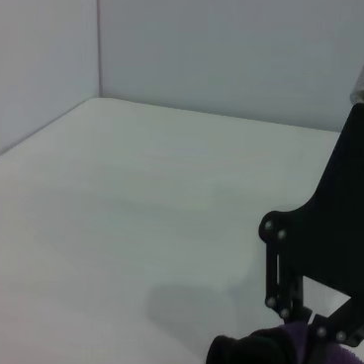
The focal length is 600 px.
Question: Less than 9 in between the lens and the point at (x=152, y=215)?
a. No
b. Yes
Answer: a.

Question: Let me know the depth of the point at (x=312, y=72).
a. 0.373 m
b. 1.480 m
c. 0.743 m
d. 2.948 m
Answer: c.

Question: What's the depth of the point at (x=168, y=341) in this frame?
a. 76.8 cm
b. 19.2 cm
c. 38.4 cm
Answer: c.

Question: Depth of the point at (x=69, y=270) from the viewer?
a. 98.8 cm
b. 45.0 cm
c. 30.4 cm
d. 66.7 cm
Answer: b.

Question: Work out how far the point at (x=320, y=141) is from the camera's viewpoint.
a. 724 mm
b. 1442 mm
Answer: a.

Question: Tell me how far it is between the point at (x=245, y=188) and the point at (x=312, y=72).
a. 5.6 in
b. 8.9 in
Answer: b.

